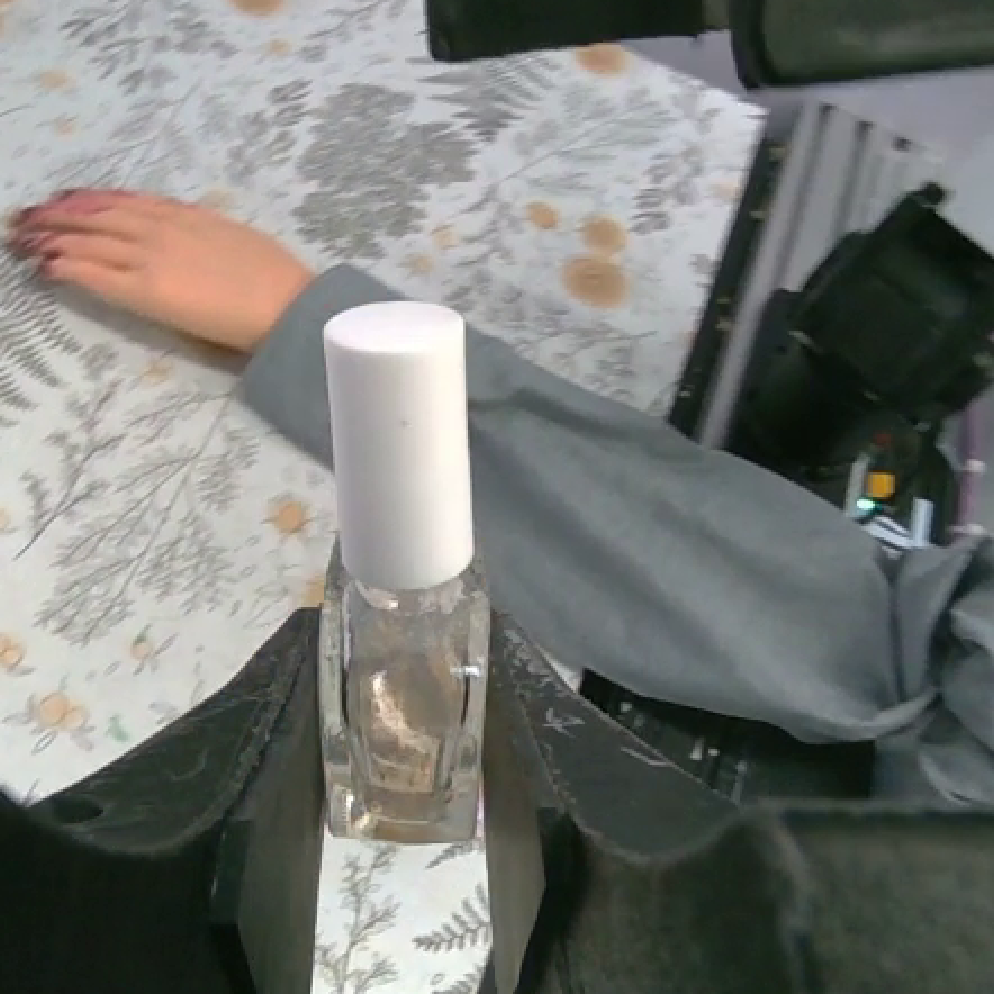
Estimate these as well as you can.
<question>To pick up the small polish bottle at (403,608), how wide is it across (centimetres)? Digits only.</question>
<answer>2</answer>
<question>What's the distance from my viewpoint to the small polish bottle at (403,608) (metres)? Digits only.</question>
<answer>0.11</answer>
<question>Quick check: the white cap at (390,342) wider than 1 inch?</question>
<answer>No.</answer>
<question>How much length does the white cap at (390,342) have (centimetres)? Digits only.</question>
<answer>3</answer>
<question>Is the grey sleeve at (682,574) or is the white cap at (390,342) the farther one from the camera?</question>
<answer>grey sleeve</answer>
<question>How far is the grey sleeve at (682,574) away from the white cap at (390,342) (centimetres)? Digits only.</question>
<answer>34</answer>
